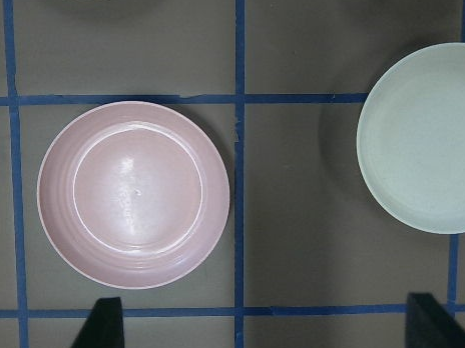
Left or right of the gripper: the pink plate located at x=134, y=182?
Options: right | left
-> left
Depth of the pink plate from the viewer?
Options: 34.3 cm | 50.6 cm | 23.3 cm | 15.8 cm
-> 50.6 cm
